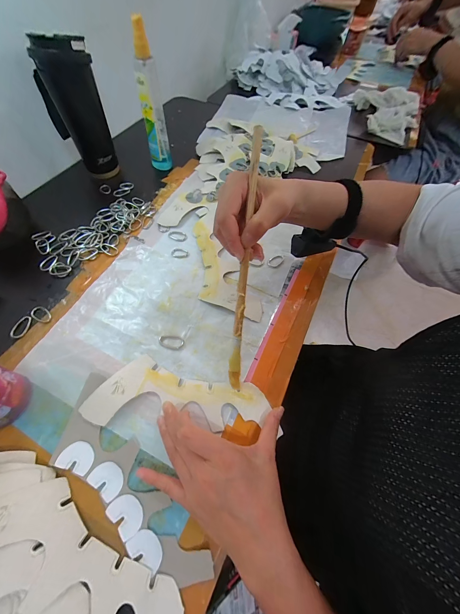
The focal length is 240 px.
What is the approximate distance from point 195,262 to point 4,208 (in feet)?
0.975

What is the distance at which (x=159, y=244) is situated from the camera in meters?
0.412

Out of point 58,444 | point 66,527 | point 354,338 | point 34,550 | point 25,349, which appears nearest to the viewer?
point 34,550

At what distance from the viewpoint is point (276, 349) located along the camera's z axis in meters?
0.328

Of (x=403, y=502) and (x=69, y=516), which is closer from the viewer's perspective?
(x=403, y=502)

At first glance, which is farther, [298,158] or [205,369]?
[298,158]

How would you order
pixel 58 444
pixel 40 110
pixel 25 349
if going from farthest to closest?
pixel 40 110 > pixel 25 349 > pixel 58 444

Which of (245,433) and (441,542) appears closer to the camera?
(441,542)

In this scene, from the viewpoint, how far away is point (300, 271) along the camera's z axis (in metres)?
0.400

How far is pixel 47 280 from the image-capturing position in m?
0.364

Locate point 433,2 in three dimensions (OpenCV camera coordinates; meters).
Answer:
(0.907, -1.359, 1.157)

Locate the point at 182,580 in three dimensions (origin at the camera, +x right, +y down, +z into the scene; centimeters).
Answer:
(-4.3, 24.6, 20.4)

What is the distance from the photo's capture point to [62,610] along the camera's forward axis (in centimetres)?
17.6

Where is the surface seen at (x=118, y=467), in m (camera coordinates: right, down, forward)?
(-0.121, 0.173, 0.244)

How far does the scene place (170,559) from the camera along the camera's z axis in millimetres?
211

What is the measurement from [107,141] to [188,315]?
0.408 m

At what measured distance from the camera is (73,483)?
0.759 ft

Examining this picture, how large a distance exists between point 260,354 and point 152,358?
0.144m

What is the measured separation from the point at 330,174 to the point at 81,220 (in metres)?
0.594

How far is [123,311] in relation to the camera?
1.108 feet

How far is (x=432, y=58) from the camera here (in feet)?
2.955

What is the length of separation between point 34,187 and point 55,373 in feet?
1.362

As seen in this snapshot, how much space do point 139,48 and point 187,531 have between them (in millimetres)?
670
